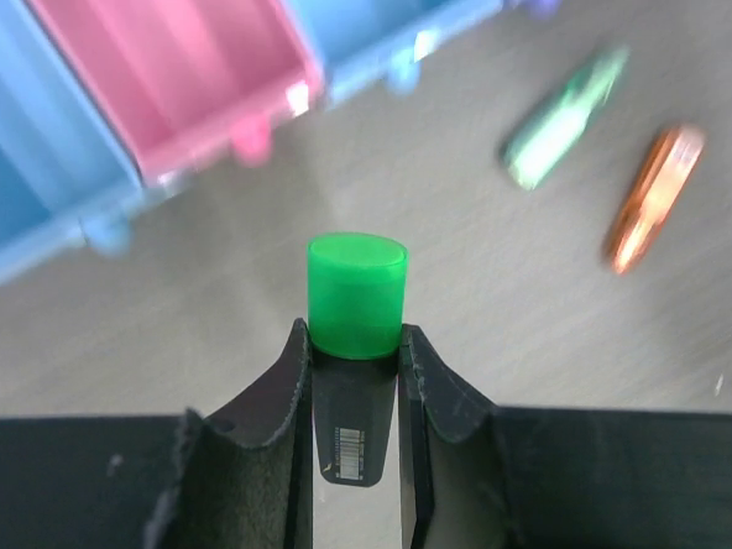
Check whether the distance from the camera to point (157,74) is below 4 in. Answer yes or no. no
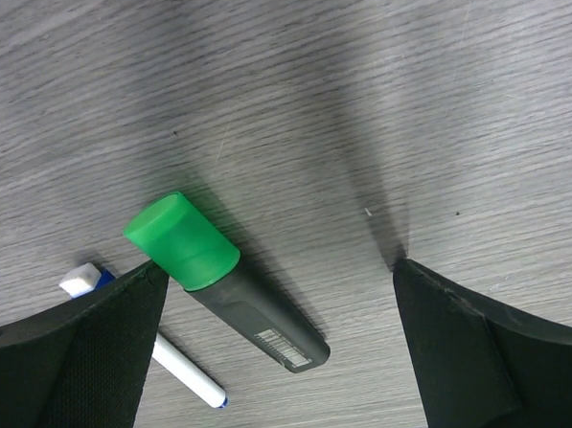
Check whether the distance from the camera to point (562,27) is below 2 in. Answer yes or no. no
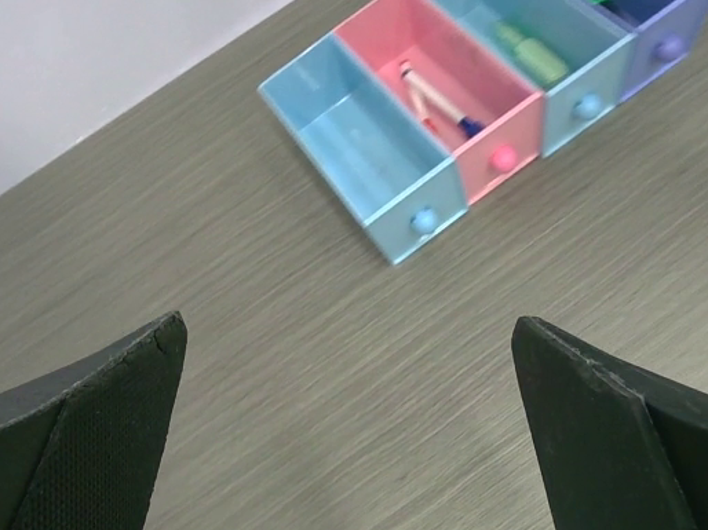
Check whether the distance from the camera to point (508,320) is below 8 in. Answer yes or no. no
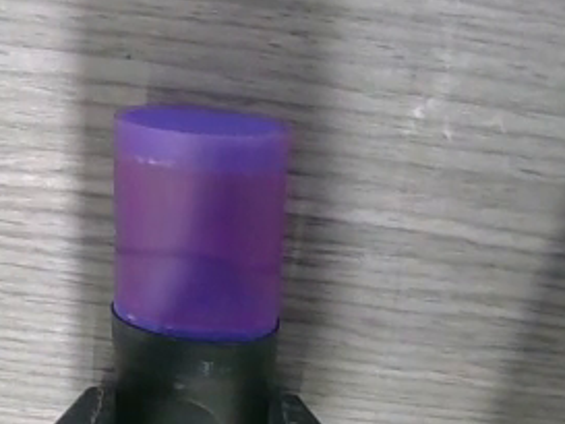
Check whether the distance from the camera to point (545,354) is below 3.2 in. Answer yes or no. no
